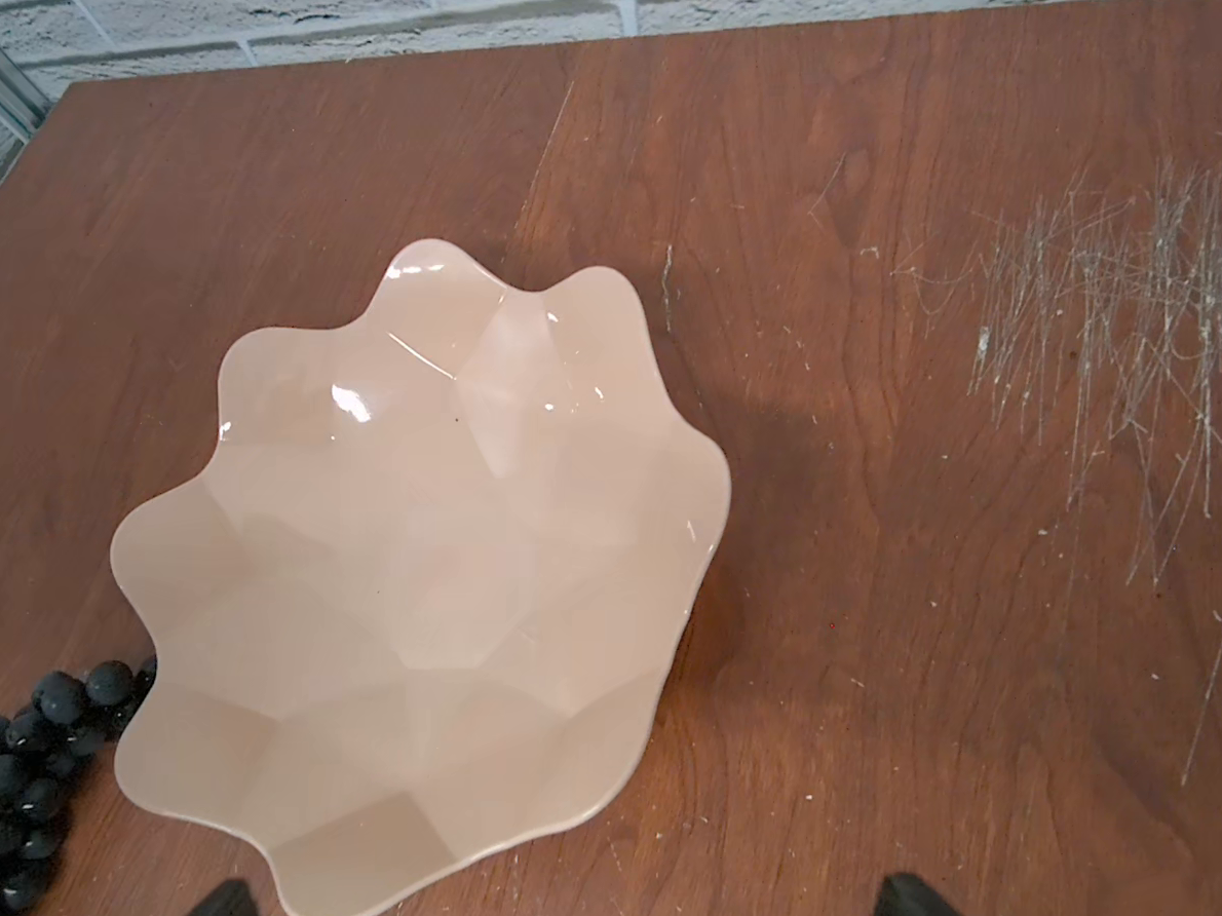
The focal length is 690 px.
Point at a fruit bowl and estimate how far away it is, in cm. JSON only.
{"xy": [431, 580], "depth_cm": 31.8}
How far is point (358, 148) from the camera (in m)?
0.476
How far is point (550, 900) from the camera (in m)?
0.258
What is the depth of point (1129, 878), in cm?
21.5
